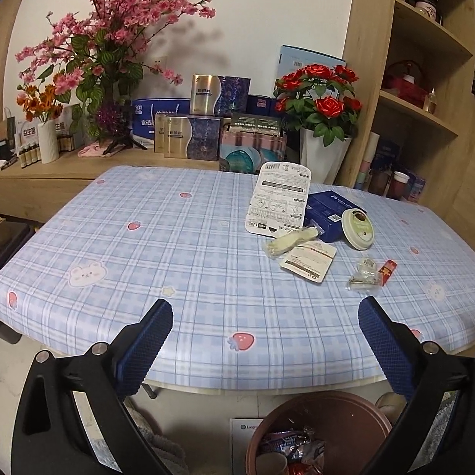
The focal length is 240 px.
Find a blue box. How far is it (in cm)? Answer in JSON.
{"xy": [332, 212], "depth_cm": 48.0}
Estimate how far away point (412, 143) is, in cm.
91.4
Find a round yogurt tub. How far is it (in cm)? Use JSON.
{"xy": [358, 229], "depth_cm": 43.5}
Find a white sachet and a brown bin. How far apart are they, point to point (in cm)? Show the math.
White sachet: at (307, 263), depth ≈ 36.3 cm
Brown bin: at (342, 410), depth ≈ 34.4 cm
Difference in the image plane ≈ 31.2 cm
Depth difference = 36.3 − 34.4 = 1.9 cm
Total distance = √(difference in the image plane² + depth difference²) = √(31.2² + 1.9²) = 31.3 cm
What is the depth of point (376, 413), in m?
0.292
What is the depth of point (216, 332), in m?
0.252
